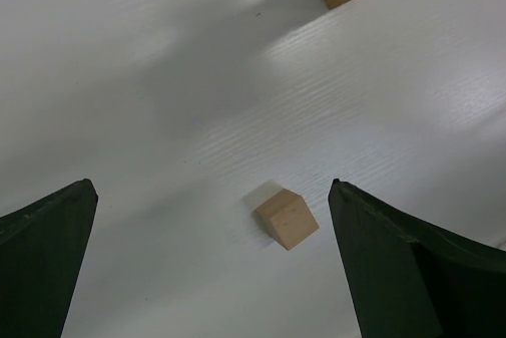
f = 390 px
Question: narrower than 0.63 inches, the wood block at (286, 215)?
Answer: no

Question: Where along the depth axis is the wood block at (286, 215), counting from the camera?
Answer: around 28.1 centimetres

